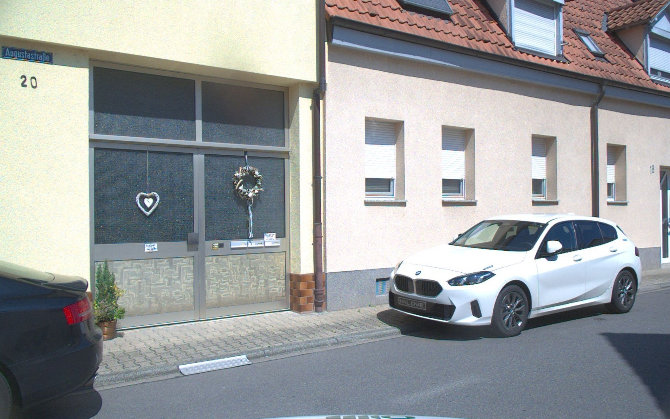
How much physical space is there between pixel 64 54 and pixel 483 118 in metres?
7.11

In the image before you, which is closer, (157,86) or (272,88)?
(157,86)

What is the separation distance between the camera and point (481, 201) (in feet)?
34.4

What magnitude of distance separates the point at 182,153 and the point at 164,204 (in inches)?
27.5

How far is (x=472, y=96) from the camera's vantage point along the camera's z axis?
34.0 feet

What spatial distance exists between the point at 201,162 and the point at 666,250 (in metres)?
13.1

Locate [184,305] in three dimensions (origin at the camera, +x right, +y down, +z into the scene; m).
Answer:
(-2.11, 1.27, 7.61)

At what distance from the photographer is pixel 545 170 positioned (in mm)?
12052

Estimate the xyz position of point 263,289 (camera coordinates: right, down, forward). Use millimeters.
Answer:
(-1140, 1178, 8320)

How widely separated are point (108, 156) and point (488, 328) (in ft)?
17.1

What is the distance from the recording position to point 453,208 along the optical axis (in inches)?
397

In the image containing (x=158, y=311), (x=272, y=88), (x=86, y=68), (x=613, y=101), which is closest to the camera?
(x=86, y=68)

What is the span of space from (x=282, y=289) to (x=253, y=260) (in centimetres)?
67

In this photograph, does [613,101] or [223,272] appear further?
[613,101]

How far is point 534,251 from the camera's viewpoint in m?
7.65

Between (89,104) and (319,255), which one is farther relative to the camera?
(319,255)

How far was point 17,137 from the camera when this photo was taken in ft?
20.4

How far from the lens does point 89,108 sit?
6783mm

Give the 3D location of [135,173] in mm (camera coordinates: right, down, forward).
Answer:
(-2659, -401, 7317)

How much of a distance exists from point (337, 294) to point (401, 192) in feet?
6.81

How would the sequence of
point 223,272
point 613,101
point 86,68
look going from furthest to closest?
1. point 613,101
2. point 223,272
3. point 86,68

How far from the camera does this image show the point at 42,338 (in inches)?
157

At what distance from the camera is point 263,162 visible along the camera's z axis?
8.68 meters
